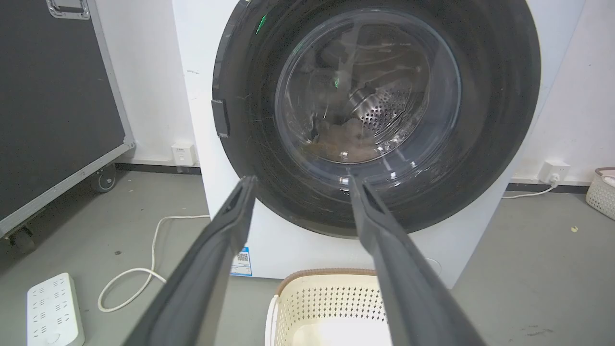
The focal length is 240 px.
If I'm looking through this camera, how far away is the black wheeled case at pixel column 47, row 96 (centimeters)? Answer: 69.1 centimeters
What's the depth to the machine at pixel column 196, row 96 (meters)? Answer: 0.403 meters
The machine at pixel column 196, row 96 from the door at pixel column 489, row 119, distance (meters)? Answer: 0.480 meters
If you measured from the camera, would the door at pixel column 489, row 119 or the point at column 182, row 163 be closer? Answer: The door at pixel column 489, row 119
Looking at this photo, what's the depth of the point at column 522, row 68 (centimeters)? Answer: 31.2 centimeters
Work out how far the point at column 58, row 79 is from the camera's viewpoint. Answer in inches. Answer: 28.3 inches
